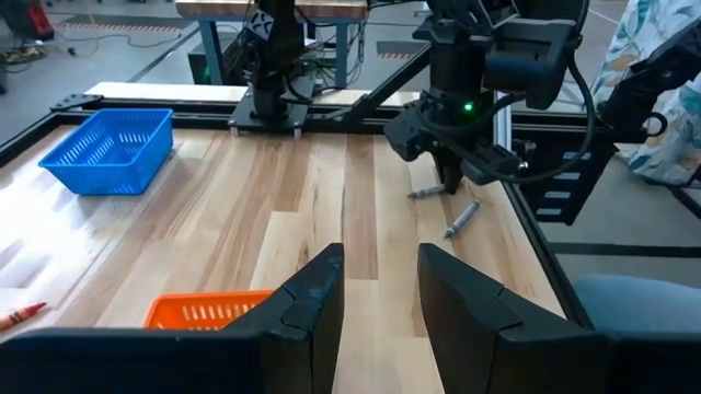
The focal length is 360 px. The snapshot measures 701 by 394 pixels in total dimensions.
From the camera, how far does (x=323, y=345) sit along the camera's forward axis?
0.067m

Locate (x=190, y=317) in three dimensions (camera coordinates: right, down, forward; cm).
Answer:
(-13.7, 9.9, 29.6)

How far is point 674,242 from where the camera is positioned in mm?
1636

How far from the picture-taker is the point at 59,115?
59.7cm

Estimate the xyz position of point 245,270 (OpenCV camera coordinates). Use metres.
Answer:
(-0.115, 0.076, 0.380)

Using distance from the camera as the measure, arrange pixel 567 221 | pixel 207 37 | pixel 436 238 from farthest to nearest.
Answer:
1. pixel 207 37
2. pixel 567 221
3. pixel 436 238

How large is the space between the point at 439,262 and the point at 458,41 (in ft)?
1.049

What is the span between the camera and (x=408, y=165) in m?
0.541

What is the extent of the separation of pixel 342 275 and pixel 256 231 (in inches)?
14.06

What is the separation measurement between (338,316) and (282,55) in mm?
520

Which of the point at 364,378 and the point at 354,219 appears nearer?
the point at 364,378

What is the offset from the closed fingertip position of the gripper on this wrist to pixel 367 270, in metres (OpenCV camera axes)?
(0.006, 0.058, 0.274)

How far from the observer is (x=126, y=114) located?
53.8 centimetres

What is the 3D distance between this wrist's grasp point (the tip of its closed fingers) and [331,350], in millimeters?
38

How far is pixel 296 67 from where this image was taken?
583 mm

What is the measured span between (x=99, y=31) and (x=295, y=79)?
432.9cm

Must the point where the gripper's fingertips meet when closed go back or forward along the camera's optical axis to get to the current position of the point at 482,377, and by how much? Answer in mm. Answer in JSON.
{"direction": "back", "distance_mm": 44}

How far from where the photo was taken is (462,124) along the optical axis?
395 millimetres

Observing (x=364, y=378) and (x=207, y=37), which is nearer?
(x=364, y=378)

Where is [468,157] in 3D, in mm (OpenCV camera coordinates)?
(127, -47, 389)

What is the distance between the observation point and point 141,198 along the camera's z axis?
0.465 metres

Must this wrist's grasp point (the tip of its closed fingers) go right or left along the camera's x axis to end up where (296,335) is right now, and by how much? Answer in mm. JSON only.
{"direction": "left", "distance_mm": 19}

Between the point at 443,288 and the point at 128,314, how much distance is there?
0.356 metres

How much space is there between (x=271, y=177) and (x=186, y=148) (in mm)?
165

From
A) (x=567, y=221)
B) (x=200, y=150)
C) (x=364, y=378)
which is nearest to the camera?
(x=364, y=378)

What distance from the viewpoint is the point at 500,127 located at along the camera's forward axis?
534 mm

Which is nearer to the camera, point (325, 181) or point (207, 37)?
point (325, 181)
